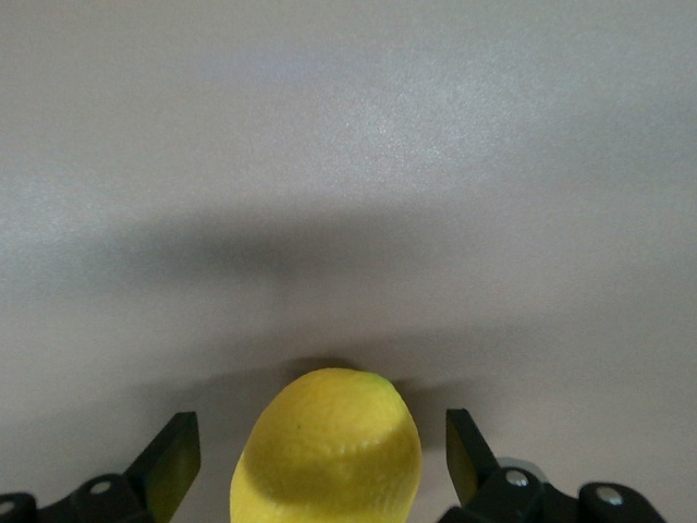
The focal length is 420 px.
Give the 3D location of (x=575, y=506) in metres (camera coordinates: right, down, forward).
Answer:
(0.054, 0.058, 0.100)

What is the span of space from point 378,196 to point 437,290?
4.5cm

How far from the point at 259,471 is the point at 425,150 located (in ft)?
0.419

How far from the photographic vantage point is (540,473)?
187mm

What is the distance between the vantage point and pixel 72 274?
0.554ft

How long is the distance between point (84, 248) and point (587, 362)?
0.213 metres

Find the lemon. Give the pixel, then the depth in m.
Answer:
[328,447], 0.135 m

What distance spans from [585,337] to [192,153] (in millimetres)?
176

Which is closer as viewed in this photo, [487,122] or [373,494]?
[373,494]

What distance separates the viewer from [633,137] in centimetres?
16.0

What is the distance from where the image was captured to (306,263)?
0.169 m

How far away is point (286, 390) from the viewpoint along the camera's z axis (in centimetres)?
15.8

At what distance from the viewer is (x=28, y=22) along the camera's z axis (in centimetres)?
15.2

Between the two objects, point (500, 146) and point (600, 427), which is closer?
point (500, 146)

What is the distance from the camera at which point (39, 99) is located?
0.514 ft

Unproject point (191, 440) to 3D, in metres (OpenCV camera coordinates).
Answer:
(-0.054, 0.060, 0.142)

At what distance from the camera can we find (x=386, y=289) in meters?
0.171

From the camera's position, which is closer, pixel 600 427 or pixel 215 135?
pixel 215 135
